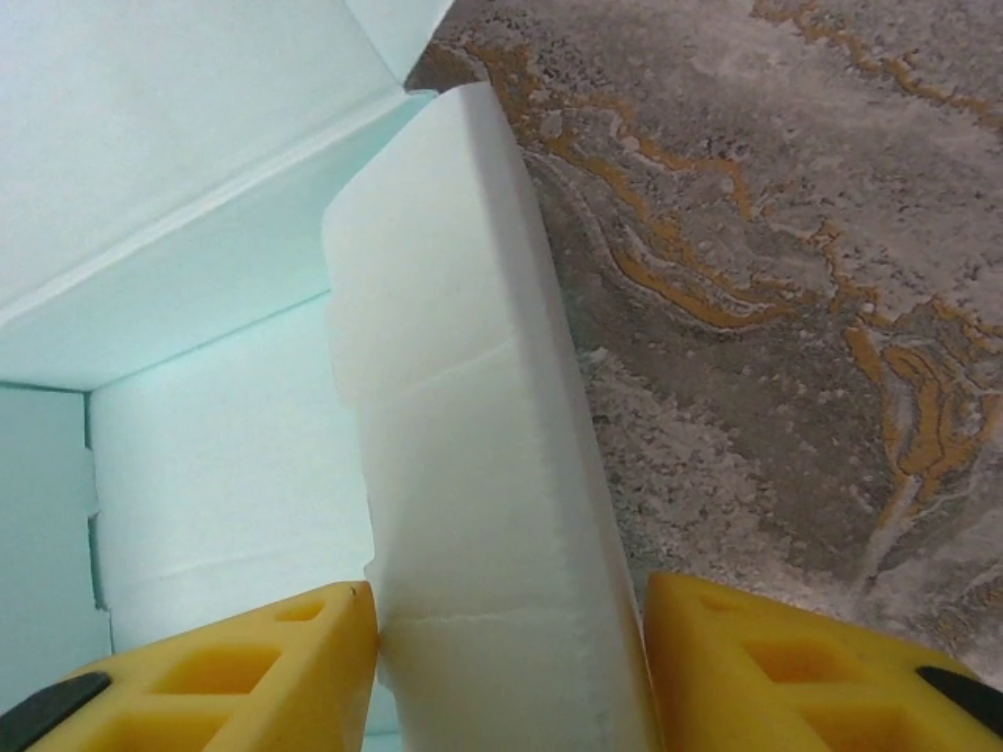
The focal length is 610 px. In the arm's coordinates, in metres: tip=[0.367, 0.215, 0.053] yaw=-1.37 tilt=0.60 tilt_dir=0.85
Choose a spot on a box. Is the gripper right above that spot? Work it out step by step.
Box: pixel (196, 473)
Spot straight below the gripper: (510, 608)
Gap right in the image ≈ -0.096 m
Gap up in the image ≈ 0.013 m
Image right, in the arm's axes = (cos(yaw), sin(yaw)) = (cos(-1.37), sin(-1.37)) = (0.199, -0.980)
Image up, in the arm's axes = (-sin(yaw), cos(yaw)) = (0.980, 0.199)
Move = gap right · image right + gap up · image up = -0.096 · (0.199, -0.980) + 0.013 · (0.980, 0.199) = (-0.006, 0.097) m
Goal = tip + move = (0.367, 0.215) + (-0.006, 0.097) = (0.361, 0.312) m
Length of the move = √((-0.006)² + 0.097²) = 0.097 m
Lined up (within 0.02 m)? 0.097 ≥ 0.02, so no
